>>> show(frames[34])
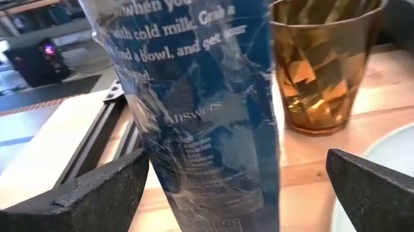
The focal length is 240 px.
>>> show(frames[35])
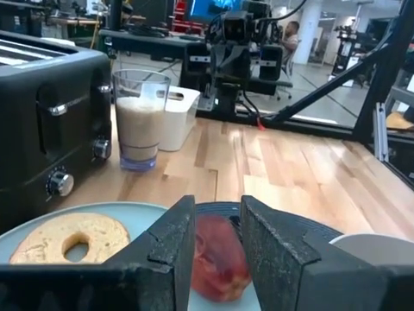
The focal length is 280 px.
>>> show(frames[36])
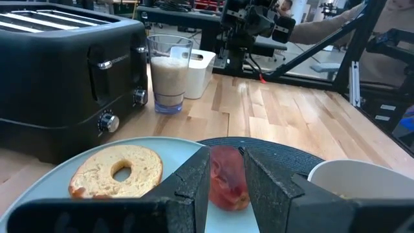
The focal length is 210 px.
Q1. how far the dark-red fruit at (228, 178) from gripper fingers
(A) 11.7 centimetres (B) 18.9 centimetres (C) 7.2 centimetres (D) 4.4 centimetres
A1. A

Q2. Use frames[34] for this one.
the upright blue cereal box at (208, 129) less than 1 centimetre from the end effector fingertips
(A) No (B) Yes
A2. A

